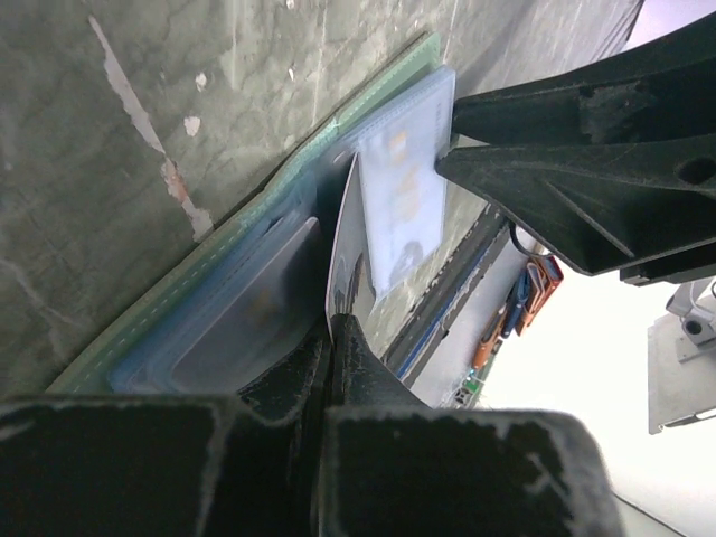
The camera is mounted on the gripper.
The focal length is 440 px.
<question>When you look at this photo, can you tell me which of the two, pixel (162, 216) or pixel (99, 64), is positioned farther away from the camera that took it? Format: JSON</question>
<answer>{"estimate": "pixel (162, 216)"}</answer>
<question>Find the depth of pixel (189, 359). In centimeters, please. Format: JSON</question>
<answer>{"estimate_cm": 11.1}</answer>
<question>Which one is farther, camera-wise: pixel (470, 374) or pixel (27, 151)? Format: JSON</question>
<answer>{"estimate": "pixel (470, 374)"}</answer>
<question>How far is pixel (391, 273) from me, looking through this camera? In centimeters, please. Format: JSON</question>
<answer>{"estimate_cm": 19.4}</answer>
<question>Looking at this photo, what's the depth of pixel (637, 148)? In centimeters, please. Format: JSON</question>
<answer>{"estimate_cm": 13.6}</answer>
